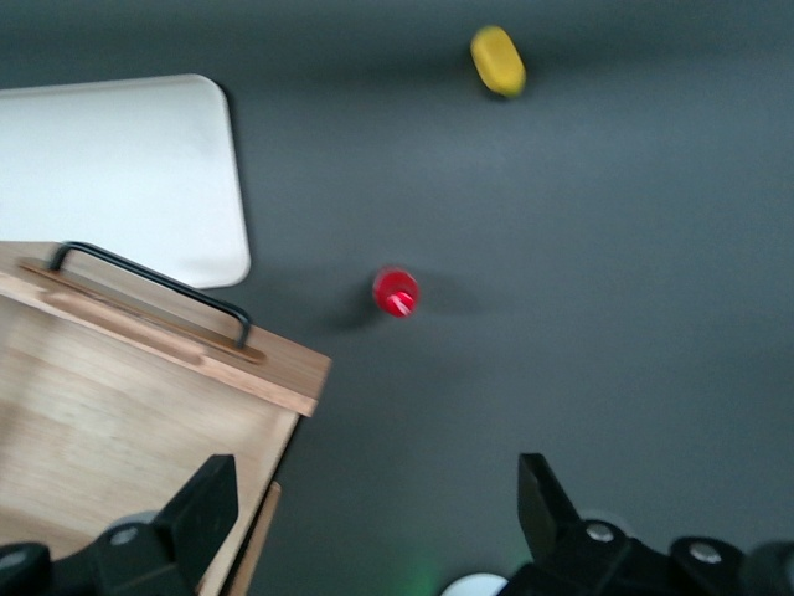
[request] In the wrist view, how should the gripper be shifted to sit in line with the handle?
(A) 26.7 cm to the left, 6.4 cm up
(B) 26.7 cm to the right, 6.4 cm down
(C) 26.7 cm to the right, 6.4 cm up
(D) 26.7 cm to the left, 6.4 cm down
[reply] A
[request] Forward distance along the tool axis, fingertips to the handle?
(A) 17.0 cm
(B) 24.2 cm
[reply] B
